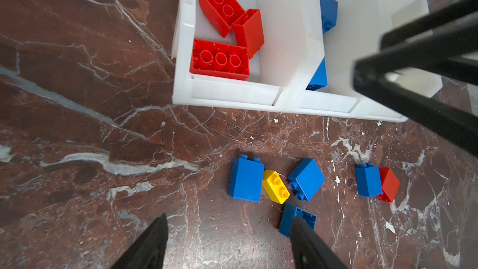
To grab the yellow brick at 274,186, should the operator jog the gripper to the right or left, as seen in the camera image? right
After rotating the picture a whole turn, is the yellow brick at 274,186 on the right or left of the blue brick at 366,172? left
